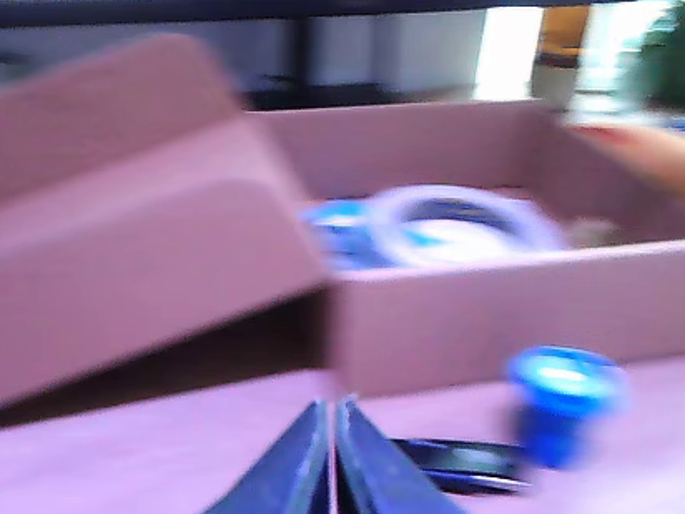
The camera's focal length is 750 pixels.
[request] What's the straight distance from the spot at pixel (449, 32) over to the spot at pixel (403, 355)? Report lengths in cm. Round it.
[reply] 52 cm
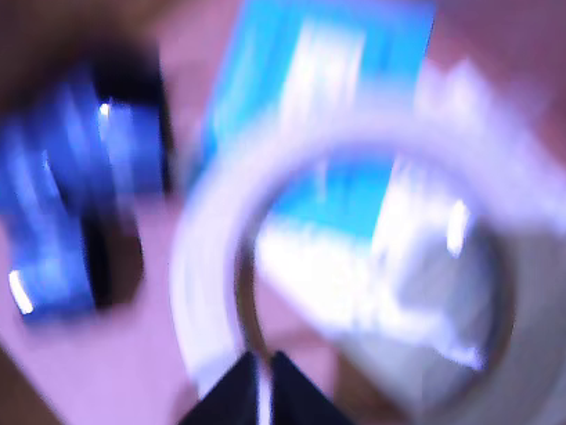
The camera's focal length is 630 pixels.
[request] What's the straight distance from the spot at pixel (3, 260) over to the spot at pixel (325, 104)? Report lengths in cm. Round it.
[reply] 12 cm
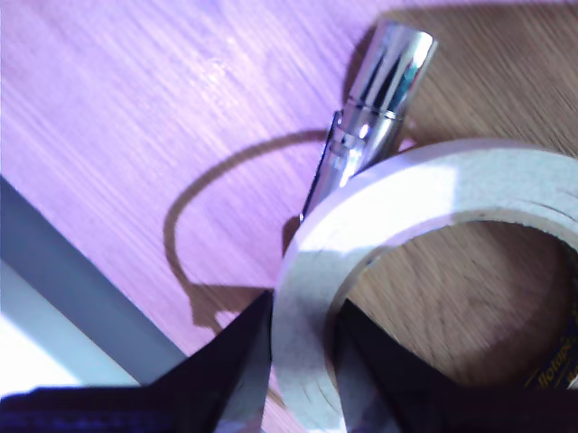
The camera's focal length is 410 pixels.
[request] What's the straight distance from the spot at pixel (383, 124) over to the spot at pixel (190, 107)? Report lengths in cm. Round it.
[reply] 6 cm
